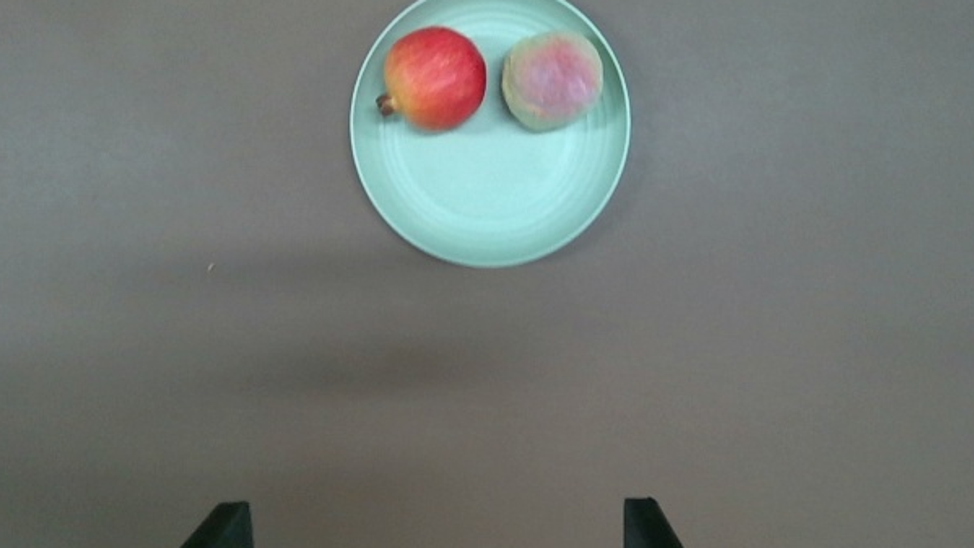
- What offset, measured in the gripper's frame, separates the fingertips from the pale green plate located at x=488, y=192 (meters)?
= right by 0.021, up by 0.090, forward by 0.381
- Determine if the end effector, advanced 0.1 metres along its pointing direction, would still be short of the fruit located at x=434, y=70. Reply YES or NO.
= YES.
- Is the fruit located at x=434, y=70 right of the gripper or left of it?
= left
- Should the arm shift up or down, in the image from its camera, to be aimed at the fruit located at x=434, y=70?
= up
